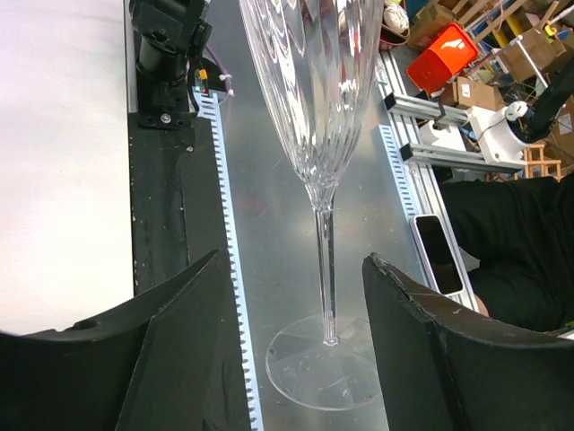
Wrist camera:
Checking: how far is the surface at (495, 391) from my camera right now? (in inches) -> Approx. 2.1 in.
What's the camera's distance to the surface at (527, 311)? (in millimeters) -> Approx. 783 mm.
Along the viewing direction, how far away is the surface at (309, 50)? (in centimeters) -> Approx. 10.2 cm.
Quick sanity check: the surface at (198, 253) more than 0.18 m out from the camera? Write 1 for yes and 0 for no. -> 1
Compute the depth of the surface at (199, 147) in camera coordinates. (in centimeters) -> Approx. 49.0 cm.
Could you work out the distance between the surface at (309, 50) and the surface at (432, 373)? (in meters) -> Approx. 0.090 m.
